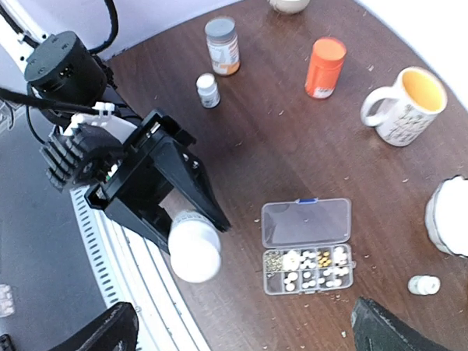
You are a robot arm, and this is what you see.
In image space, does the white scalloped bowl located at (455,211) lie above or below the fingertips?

Above

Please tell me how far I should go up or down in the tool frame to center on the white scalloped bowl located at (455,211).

Down 9.5 cm

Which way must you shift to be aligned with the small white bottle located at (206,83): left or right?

Left

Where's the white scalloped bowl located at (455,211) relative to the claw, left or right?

Right

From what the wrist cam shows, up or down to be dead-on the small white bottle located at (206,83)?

Up

